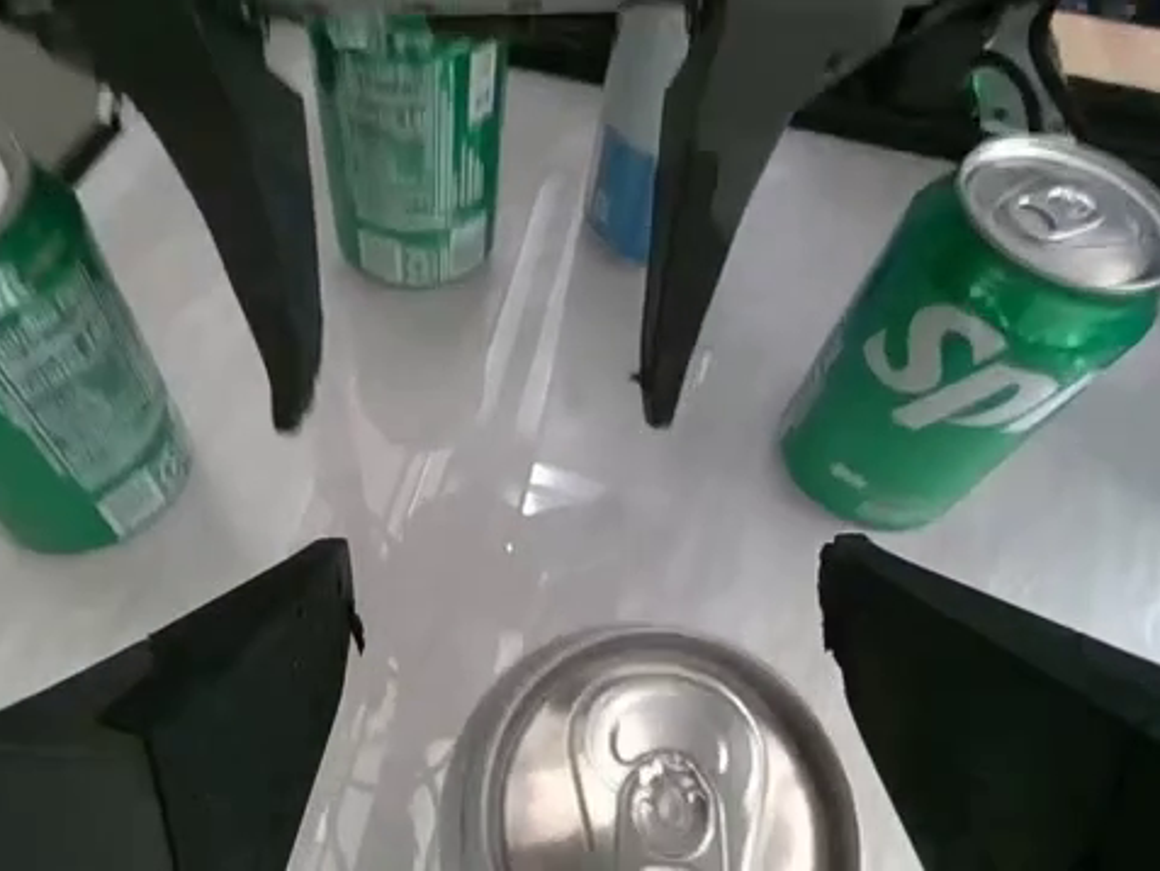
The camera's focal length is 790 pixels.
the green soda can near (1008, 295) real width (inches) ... 2.4
